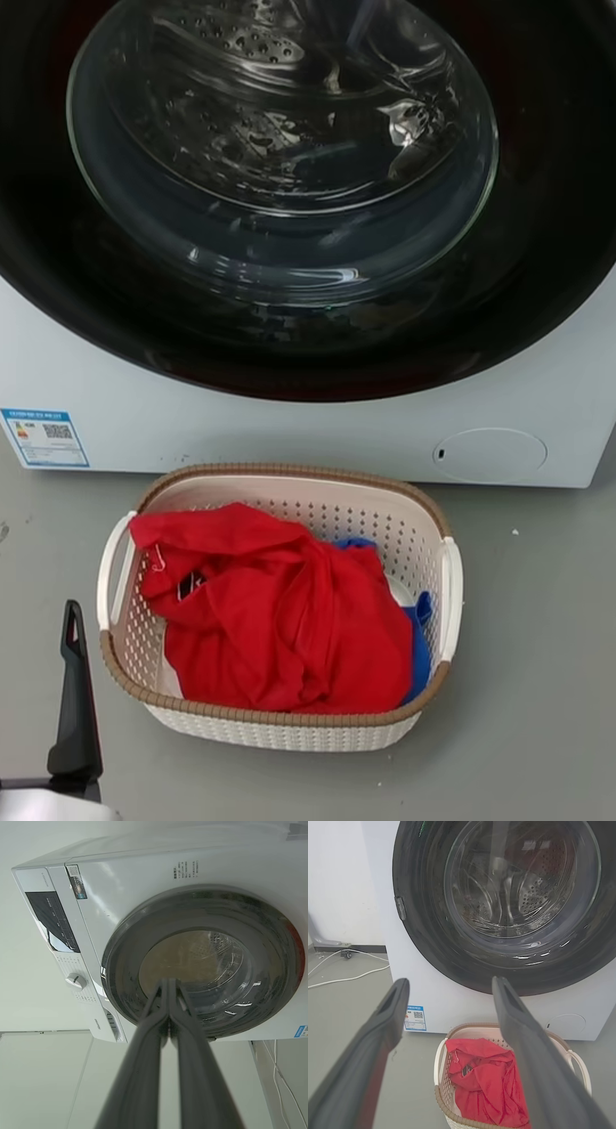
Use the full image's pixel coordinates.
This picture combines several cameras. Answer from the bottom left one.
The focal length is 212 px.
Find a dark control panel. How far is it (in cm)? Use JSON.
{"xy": [52, 924], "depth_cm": 48.5}
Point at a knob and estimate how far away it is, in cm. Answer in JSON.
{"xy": [76, 980], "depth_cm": 57.8}
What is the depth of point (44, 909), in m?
0.463
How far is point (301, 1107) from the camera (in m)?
0.967
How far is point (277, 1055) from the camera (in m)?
1.214
